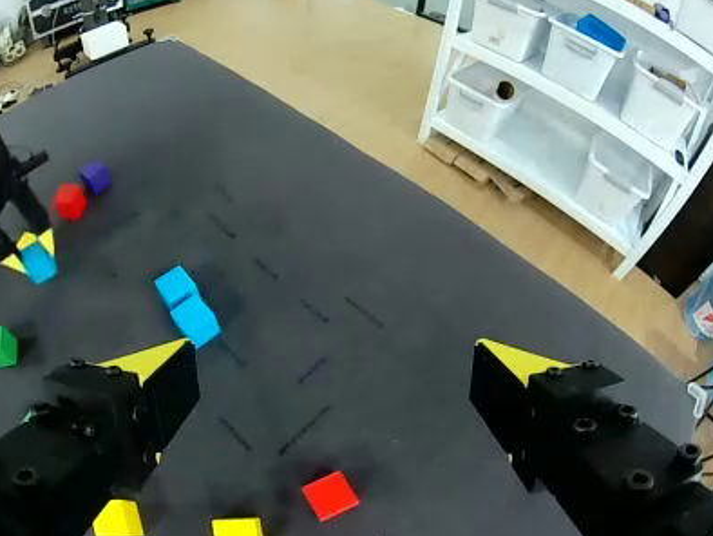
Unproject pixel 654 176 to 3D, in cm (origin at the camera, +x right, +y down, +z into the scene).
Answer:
(130.4, -34.0, 126.2)

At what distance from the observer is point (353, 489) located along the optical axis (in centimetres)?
26.6

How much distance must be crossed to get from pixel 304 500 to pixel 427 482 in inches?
3.83

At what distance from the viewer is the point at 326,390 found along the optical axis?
0.313 metres

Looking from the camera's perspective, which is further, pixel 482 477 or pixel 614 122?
pixel 614 122

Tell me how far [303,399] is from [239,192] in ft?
0.830

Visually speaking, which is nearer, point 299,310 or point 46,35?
point 299,310

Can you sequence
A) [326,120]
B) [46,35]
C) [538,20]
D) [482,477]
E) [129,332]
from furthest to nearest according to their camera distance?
1. [46,35]
2. [326,120]
3. [538,20]
4. [129,332]
5. [482,477]

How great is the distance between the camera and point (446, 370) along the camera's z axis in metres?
0.335

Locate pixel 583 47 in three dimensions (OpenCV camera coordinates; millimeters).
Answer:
(780, -706, 963)

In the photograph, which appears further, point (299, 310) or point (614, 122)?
point (614, 122)

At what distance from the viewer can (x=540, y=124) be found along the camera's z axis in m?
1.637

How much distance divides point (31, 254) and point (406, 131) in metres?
1.739

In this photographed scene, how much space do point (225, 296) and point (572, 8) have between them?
1.743 metres

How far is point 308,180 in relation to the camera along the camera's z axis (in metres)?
0.456

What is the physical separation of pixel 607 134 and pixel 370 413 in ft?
5.290

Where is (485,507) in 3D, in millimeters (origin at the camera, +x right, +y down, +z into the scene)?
(106, 204, 261)

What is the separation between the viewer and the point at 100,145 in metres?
0.454

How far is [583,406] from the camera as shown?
0.067 meters

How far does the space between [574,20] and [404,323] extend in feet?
4.996

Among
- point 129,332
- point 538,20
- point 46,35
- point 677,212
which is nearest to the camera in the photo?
point 129,332

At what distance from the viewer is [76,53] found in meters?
2.031

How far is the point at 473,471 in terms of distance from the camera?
0.920 ft
